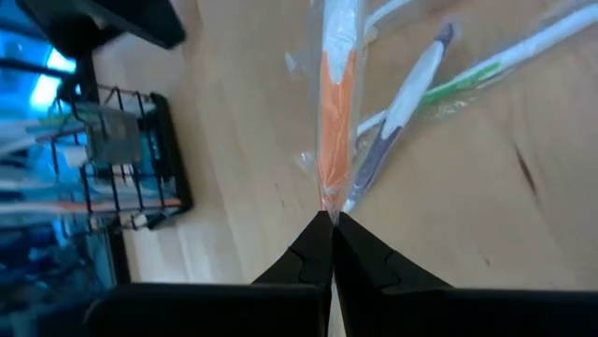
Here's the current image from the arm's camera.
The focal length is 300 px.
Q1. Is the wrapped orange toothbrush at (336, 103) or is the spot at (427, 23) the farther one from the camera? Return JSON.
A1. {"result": "spot at (427, 23)"}

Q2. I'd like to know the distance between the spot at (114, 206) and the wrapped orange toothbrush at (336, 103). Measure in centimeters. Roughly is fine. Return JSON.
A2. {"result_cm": 26}

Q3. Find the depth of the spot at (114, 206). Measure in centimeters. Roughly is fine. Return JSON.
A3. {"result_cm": 28}

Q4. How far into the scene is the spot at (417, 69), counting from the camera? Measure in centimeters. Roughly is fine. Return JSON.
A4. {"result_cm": 17}

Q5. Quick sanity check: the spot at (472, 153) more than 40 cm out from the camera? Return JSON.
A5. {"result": false}

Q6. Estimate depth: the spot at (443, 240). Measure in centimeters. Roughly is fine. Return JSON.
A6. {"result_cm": 18}

